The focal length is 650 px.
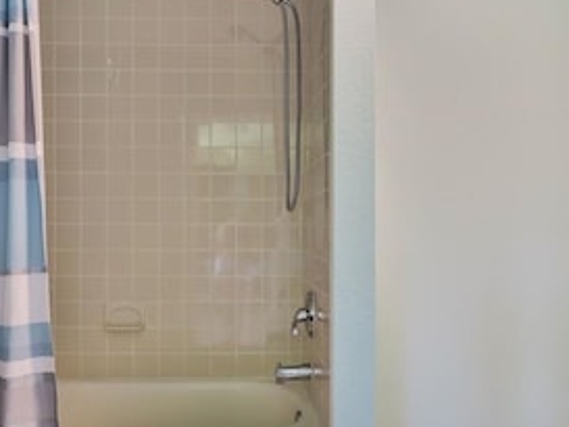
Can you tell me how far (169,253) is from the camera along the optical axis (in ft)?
9.23

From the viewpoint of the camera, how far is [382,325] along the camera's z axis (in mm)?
2844

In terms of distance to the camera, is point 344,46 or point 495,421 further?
point 495,421

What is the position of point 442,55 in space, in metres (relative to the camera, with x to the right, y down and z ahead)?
(0.68, -0.68, 2.87)

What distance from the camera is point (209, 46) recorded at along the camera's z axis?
9.25ft

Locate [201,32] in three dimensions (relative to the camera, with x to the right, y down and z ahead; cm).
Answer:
(-36, -78, 282)

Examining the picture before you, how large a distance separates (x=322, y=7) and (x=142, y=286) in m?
1.38

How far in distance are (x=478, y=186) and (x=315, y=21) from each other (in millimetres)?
1051

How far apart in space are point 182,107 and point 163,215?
0.48m

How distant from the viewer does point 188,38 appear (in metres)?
2.81

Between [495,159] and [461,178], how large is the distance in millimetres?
168

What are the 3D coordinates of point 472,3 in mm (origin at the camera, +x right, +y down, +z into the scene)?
(807, -911, 2877)

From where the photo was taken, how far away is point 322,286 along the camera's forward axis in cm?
211

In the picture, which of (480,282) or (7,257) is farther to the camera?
(480,282)

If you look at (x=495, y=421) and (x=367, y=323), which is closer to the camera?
(x=367, y=323)

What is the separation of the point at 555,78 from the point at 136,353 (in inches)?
85.6

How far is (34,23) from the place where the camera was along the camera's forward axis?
1.98 meters

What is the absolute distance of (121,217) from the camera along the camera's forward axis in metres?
2.80

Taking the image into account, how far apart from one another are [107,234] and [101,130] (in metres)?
0.45

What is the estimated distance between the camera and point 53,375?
1959mm

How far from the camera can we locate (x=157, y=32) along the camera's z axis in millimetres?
2803
